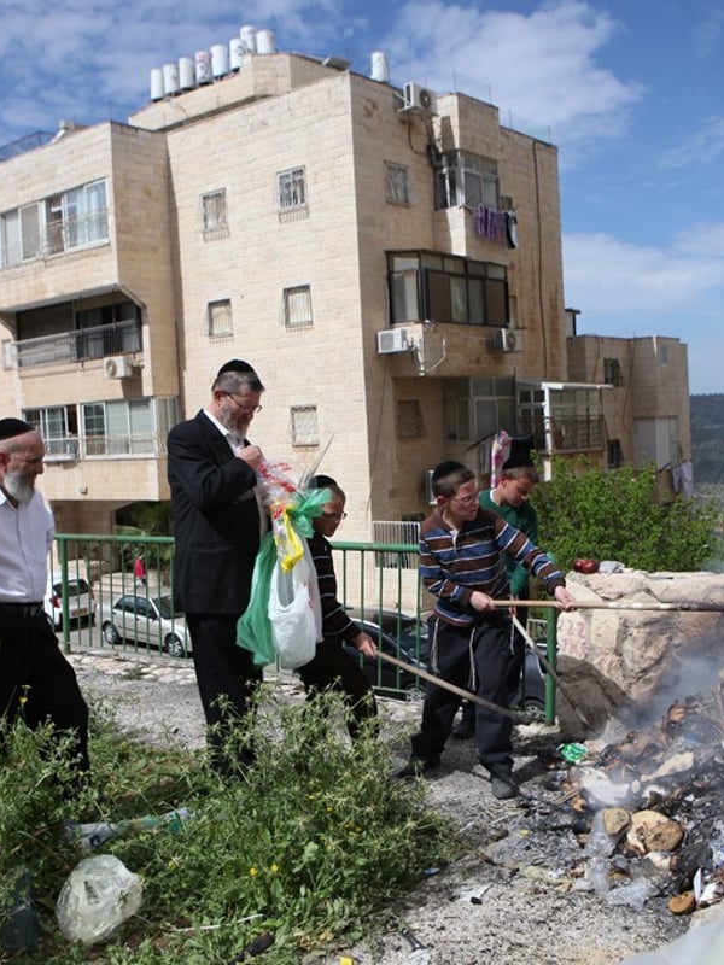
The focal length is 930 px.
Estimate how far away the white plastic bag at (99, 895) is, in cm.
323.8
